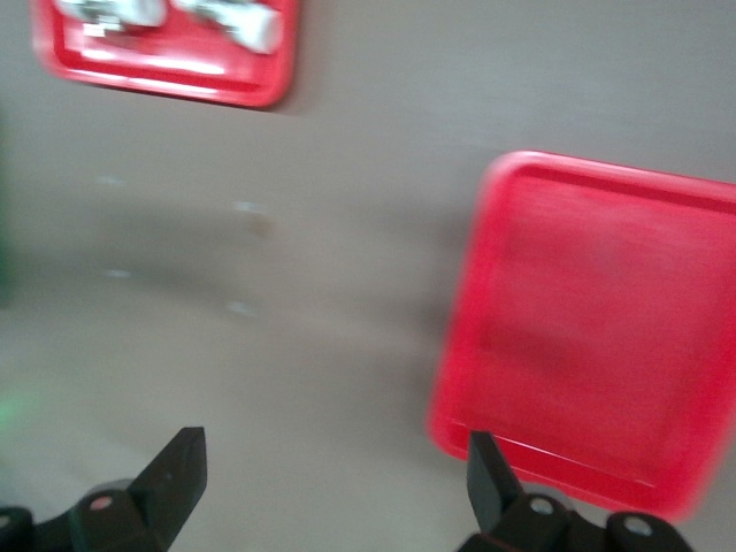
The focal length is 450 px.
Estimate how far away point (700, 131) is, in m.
0.38
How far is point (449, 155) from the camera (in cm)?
44.7
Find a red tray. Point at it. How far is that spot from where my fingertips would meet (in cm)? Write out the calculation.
Where the fingertips would meet: at (341, 439), depth ≈ 16.4 cm
Red tray: at (591, 347), depth ≈ 44.7 cm
Forward = object depth - fingertip depth = 44.7 - 16.4 = 28.3 cm
Right of the fingertips ≈ 23.4 cm
Down from the fingertips ≈ 1.1 cm
Total distance = sqrt(forward^2 + right^2 + down^2) = sqrt(28.3^2 + 23.4^2 + 1.1^2) = 36.7 cm
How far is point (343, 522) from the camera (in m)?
0.61
